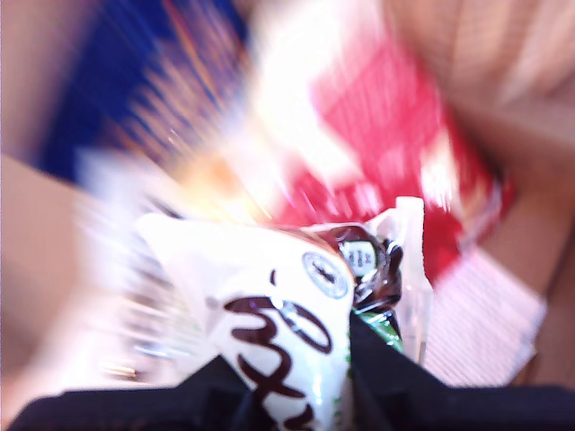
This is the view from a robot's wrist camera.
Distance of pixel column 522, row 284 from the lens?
25.6 cm, roughly.

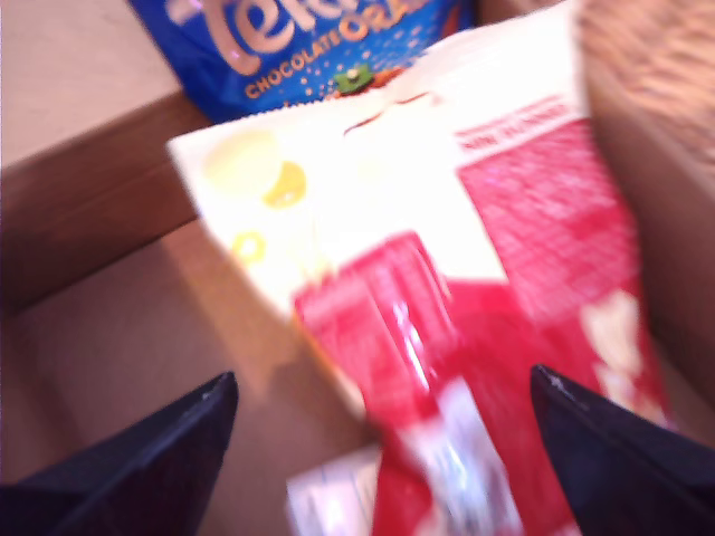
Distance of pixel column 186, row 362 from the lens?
16.2 cm, roughly.

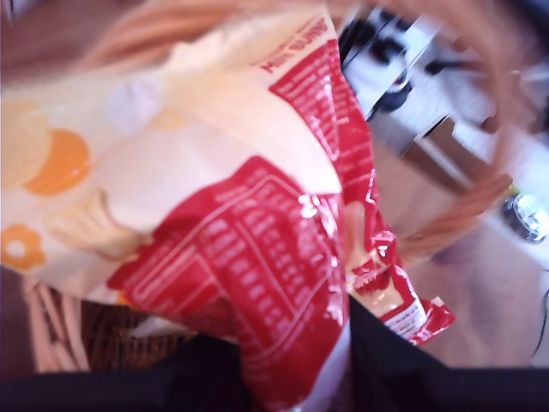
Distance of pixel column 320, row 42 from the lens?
10.5 cm, roughly.

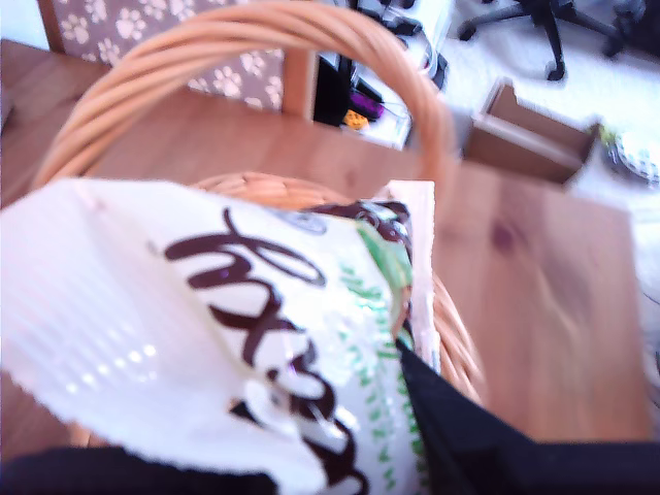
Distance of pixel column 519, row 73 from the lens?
188.6 cm, roughly.

